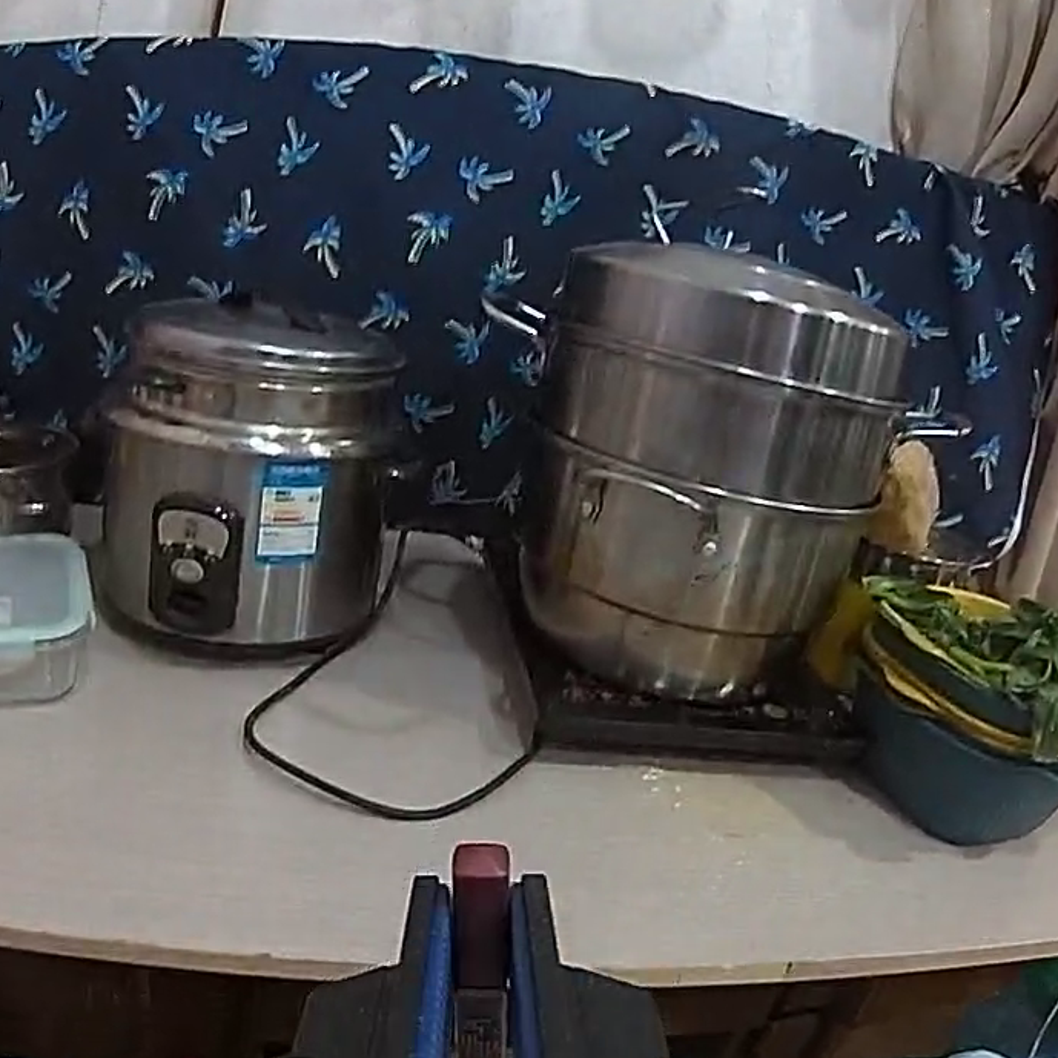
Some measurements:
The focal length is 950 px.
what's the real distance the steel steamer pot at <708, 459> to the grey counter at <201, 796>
40.1 cm
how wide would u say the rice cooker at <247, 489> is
22.1 cm
